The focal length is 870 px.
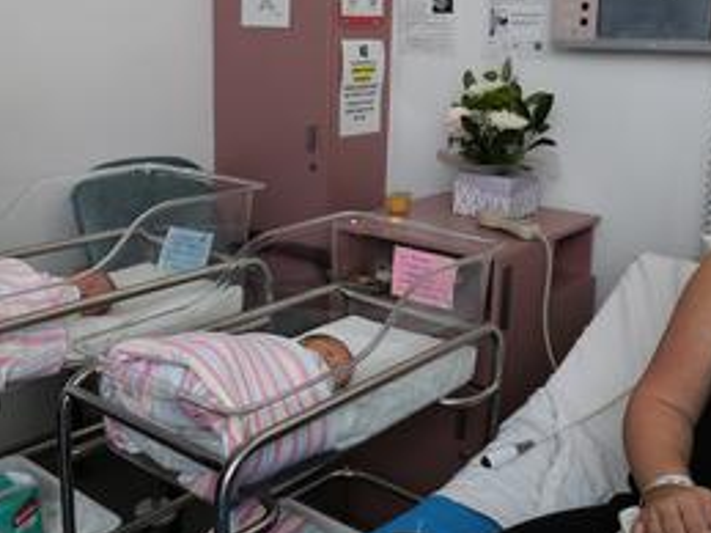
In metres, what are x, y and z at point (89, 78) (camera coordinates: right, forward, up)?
(-0.76, 2.40, 0.54)

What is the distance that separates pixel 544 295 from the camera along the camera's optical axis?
2.21 meters

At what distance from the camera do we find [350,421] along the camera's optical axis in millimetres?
1446

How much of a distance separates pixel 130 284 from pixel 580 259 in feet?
4.08

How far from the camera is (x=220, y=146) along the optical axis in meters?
2.79

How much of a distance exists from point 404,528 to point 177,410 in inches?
17.8

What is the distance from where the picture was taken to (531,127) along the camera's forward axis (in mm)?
2269

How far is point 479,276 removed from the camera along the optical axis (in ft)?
5.96

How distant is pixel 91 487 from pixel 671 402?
5.64 feet

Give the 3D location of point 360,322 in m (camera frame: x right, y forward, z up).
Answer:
(0.01, 1.83, -0.11)

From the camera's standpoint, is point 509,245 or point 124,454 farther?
point 509,245

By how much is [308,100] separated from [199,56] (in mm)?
450

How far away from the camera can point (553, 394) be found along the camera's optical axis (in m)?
1.85

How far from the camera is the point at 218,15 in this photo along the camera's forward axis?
267 centimetres

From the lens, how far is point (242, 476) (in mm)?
1273

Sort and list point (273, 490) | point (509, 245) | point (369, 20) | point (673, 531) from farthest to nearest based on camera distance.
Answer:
1. point (369, 20)
2. point (509, 245)
3. point (273, 490)
4. point (673, 531)

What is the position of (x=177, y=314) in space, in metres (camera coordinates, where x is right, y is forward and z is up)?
(-0.37, 1.77, -0.10)

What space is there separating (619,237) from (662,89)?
40 centimetres

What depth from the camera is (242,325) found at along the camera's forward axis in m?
1.71

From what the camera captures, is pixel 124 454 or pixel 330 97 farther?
pixel 330 97

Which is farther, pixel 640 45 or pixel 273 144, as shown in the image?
pixel 273 144

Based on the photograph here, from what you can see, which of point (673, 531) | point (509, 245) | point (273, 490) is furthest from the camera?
point (509, 245)

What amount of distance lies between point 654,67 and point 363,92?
0.81 m
